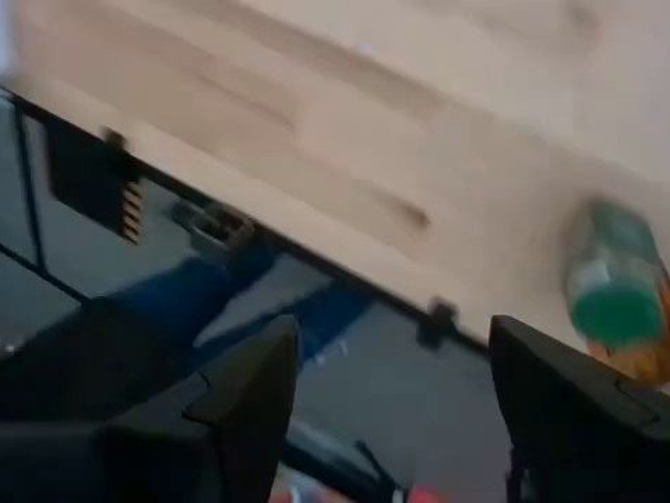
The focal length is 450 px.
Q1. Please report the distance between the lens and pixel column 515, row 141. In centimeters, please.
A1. About 31.4 cm.

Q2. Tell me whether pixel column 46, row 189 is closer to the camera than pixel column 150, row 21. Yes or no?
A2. No.

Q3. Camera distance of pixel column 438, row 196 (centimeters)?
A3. About 35.9 cm.

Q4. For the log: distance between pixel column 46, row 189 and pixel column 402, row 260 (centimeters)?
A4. About 208.6 cm.

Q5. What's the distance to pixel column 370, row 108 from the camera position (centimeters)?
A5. About 34.7 cm.

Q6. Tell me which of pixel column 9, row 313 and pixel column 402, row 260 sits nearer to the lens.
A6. Pixel column 402, row 260.

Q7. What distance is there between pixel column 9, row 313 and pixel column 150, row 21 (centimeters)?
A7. About 315.7 cm.

